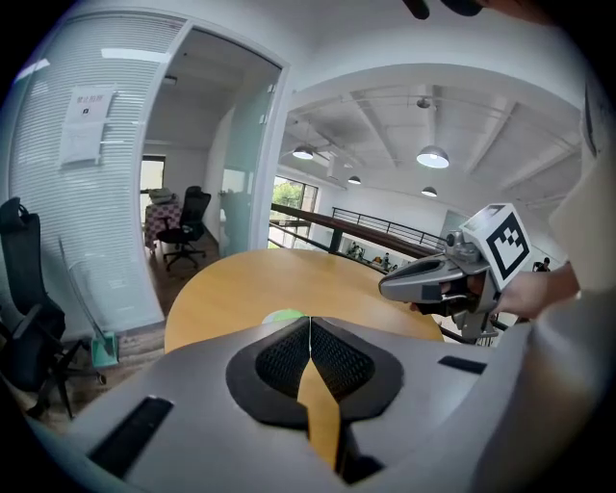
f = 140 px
Q: Let me know how far beyond the point at (269, 162) the point at (433, 182) sits along the viewing direction.
A: Roughly 3.21 m.
Q: Is the point at (206, 238) nearer to the camera than the point at (332, 197), or the other way round?
A: The point at (206, 238).
Q: Report the depth value at the point at (196, 168).
A: Roughly 2.92 m.
